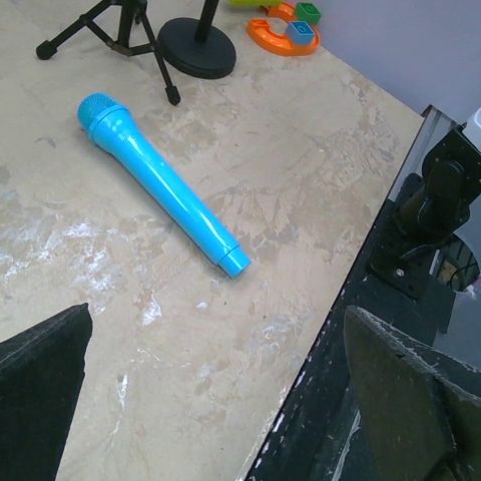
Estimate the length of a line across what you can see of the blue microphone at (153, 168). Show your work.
True span ≈ 23.0 cm
Opposite edges: (84, 99), (248, 264)
Apparent span = sqrt((248 - 84)^2 + (264 - 99)^2) = 233 px
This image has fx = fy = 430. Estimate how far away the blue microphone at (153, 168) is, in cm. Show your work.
Depth = focal length * true span / apparent span = 430 * 23.0 / 233 = 42.4 cm
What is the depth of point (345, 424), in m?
0.380
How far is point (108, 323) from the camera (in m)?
0.362
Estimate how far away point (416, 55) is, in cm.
68.5
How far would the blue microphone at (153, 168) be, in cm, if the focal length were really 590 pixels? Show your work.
Depth = focal length * true span / apparent span = 590 * 23.0 / 233 = 58.2 cm
